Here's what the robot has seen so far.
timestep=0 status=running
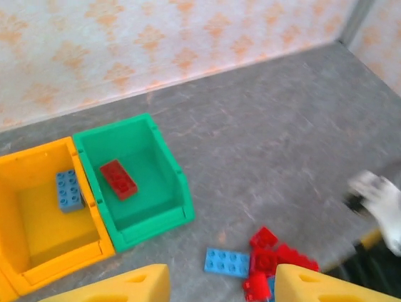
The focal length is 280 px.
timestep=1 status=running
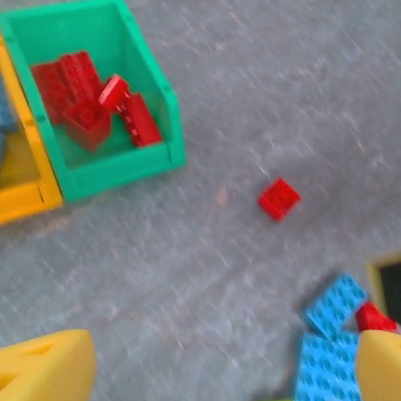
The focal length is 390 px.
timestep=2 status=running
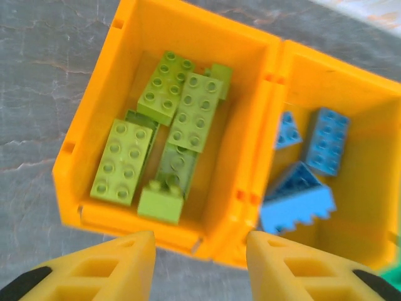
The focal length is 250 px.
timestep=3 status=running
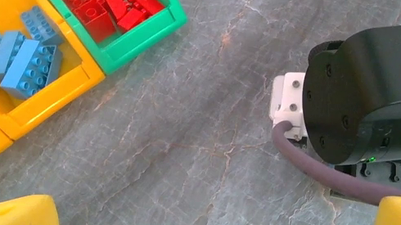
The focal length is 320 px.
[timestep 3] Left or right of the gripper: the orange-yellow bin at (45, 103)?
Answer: For the orange-yellow bin at (45, 103), it's left.
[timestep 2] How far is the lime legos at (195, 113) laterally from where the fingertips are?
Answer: 5 mm left, approximately.
